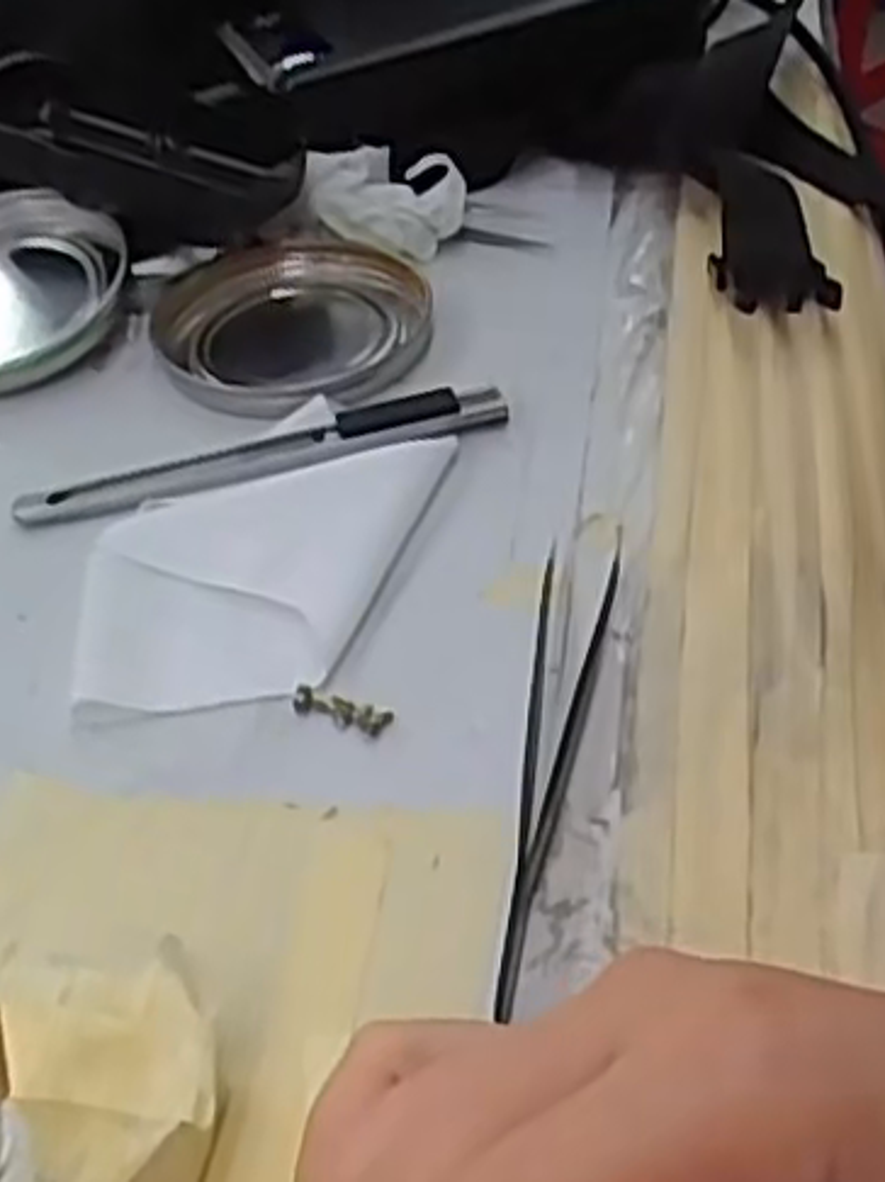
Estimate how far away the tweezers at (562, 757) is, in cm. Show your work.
Opposite edges: (615, 549), (494, 1020)
Real size parallel to the image plane ≈ 10.2 cm
Size in the image = √((615 − 494)² + (1020 − 549)²) = 486 px
Focal length ≈ 1490 px
Distance from the camera = focal length × real size / size in the image = 1490 × 10.2 / 486 = 31.3 cm
